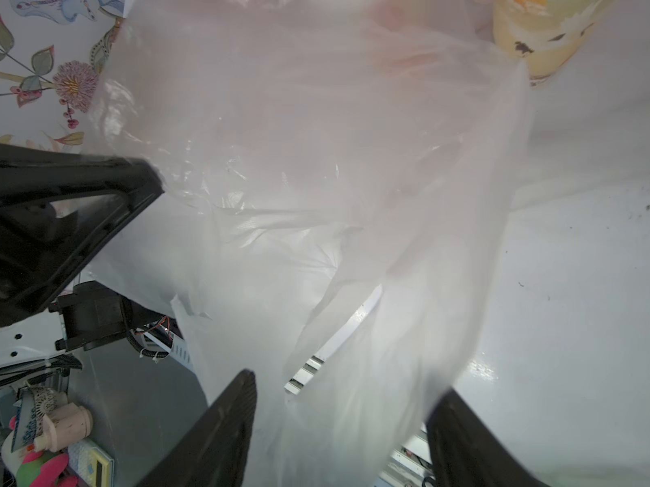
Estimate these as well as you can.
Q: Need depth of the spot at (581, 210) from the camera. Use cm.
A: 23.9
Q: Need depth of the spot at (555, 378) from the camera. Use cm.
A: 25.7
Q: Need depth of the spot at (95, 388) from the camera. Use cm.
A: 64.3
